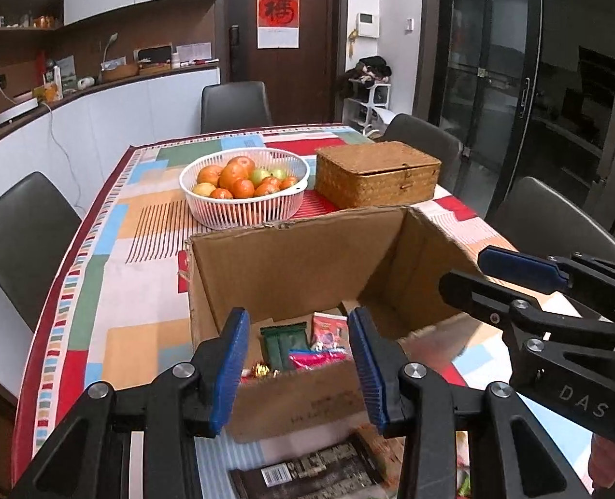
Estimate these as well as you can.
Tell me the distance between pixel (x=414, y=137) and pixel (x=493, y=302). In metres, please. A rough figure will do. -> 0.9 meters
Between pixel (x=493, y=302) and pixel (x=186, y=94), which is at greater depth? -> pixel (x=186, y=94)
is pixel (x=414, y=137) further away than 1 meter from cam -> no
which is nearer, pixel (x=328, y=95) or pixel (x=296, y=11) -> pixel (x=296, y=11)
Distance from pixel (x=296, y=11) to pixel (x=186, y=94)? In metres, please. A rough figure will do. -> 1.1 meters
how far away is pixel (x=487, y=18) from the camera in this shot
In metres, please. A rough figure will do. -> 1.0 meters
